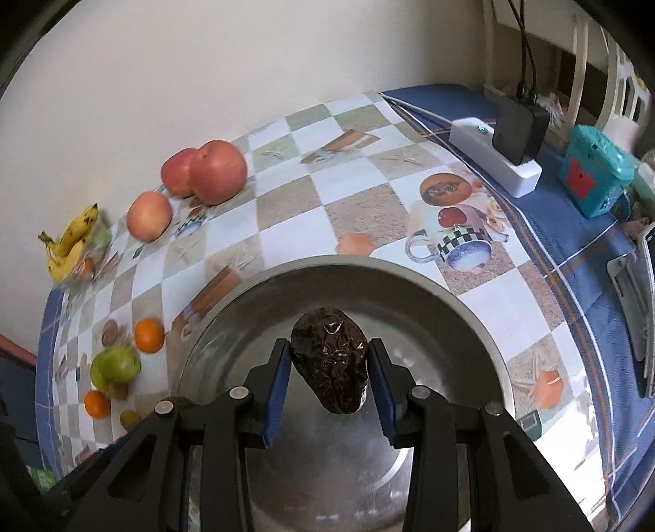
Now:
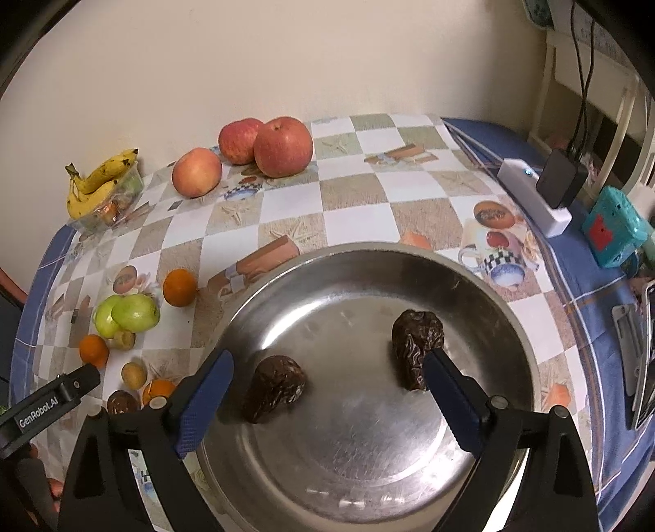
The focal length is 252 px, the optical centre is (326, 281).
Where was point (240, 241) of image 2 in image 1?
[190, 280]
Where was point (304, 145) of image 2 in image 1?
[234, 165]
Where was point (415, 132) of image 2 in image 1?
[354, 116]
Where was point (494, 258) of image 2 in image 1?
[450, 240]
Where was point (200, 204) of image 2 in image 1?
[156, 246]
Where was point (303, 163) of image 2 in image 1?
[239, 183]
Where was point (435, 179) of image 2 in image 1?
[375, 164]
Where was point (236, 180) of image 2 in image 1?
[185, 214]
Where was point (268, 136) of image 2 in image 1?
[198, 166]
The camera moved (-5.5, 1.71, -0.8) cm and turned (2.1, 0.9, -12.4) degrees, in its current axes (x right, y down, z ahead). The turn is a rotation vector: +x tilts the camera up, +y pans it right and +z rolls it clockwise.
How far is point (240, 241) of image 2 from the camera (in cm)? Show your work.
Same point in image 1: (190, 280)
Lens distortion: too large to triangulate
Depth by eye ≈ 24.1 cm
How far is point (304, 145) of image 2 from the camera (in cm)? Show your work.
Same point in image 1: (234, 165)
Lens distortion: too large to triangulate
Depth by eye ≈ 26.6 cm
